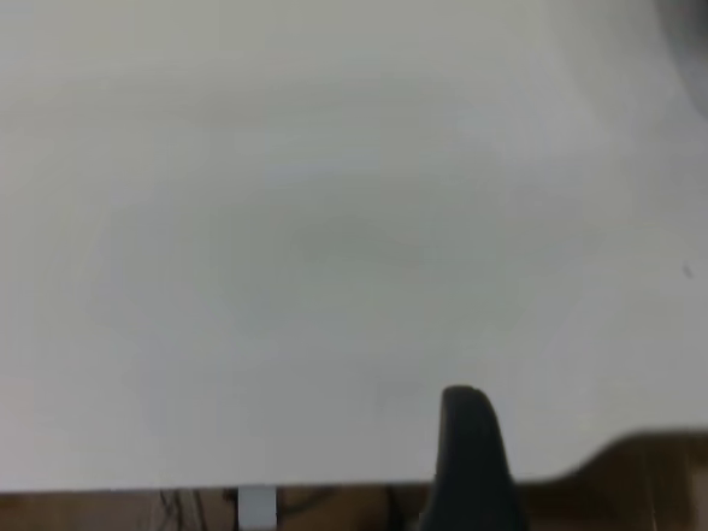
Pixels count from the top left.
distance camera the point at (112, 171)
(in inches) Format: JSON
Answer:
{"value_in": 18.3}
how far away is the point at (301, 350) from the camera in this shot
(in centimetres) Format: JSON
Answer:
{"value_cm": 42.1}
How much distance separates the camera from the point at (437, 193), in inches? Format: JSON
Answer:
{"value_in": 17.8}
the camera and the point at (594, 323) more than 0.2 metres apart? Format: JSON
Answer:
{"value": true}
